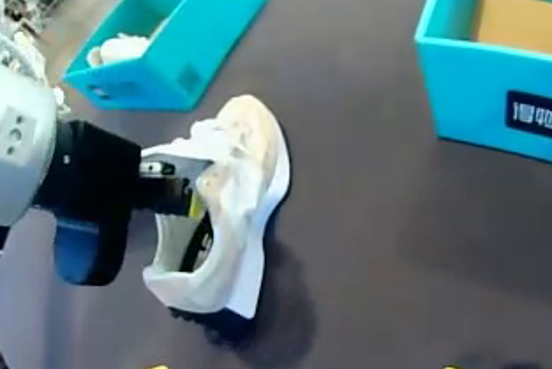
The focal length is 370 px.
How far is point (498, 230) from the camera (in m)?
0.33
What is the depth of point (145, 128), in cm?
63.2
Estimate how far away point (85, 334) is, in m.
0.51
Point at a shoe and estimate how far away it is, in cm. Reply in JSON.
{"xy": [208, 263], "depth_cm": 34.5}
